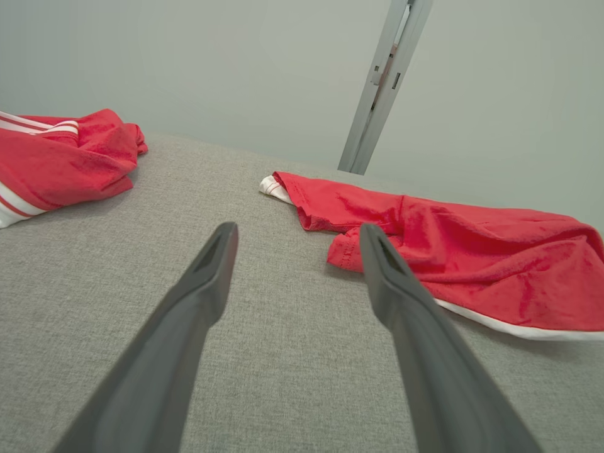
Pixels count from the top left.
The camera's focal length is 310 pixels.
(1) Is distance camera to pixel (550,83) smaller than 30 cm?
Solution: nope
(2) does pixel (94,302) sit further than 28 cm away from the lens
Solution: nope
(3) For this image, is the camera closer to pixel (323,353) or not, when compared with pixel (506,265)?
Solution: yep
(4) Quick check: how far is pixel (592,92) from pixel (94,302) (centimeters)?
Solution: Close to 102.7 cm.
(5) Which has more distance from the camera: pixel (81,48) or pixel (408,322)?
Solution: Pixel (81,48), it's more distant.
